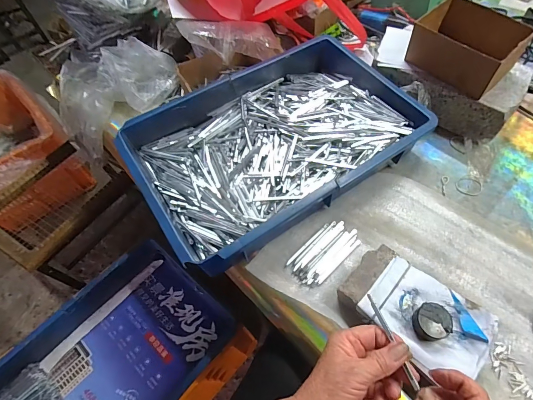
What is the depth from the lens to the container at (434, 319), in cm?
36.2
